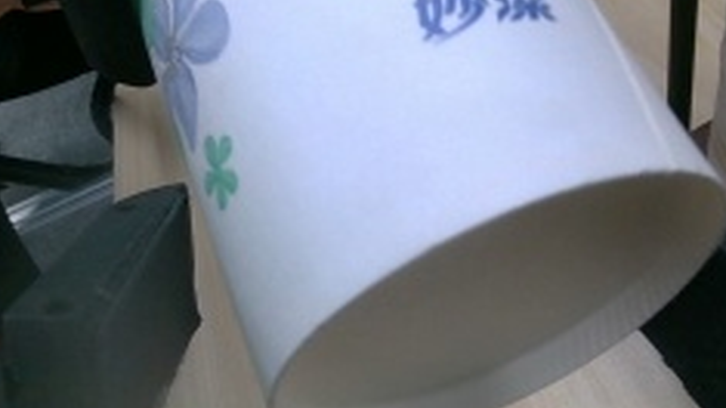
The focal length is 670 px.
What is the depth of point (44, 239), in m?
1.303
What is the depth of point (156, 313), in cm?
9.4
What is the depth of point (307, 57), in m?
0.054
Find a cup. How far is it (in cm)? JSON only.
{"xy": [400, 125], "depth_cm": 4.9}
